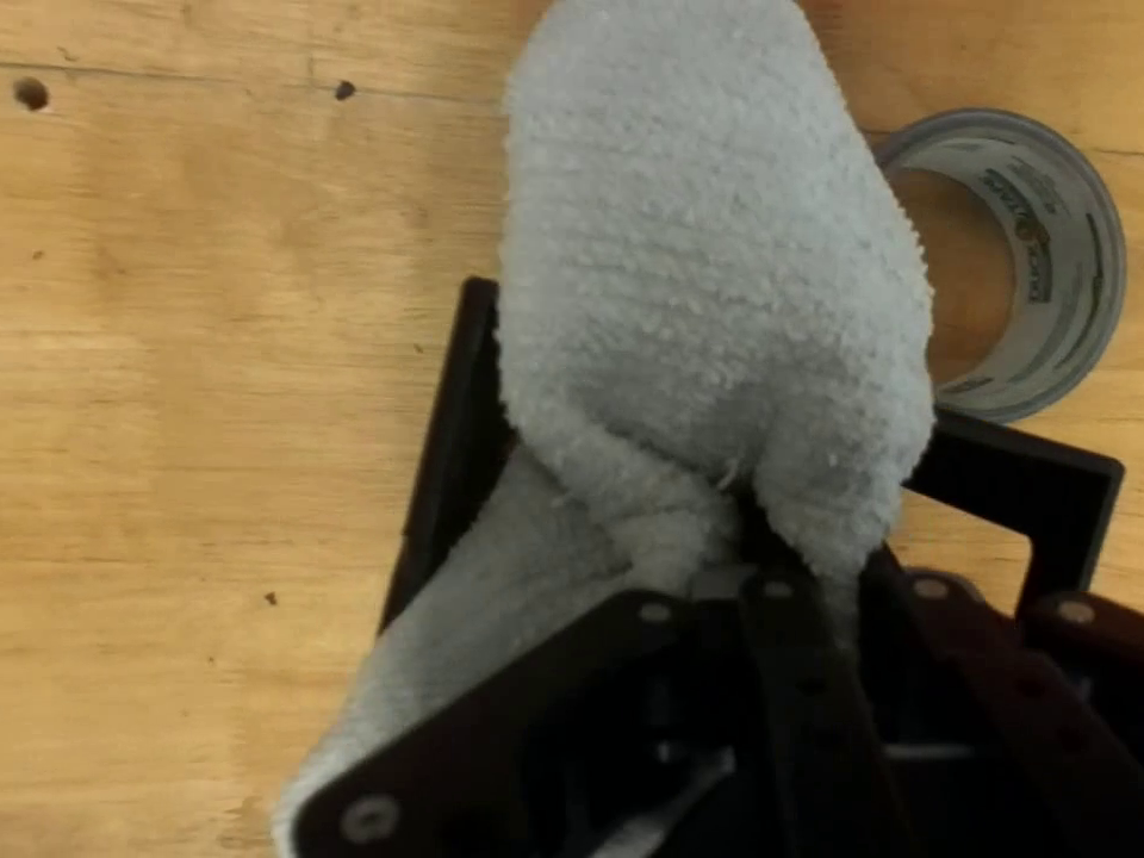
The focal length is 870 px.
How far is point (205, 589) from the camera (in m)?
0.283
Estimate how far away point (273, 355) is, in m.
0.277
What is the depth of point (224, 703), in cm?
28.8
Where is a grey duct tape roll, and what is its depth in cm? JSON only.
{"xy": [983, 147], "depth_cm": 26.3}
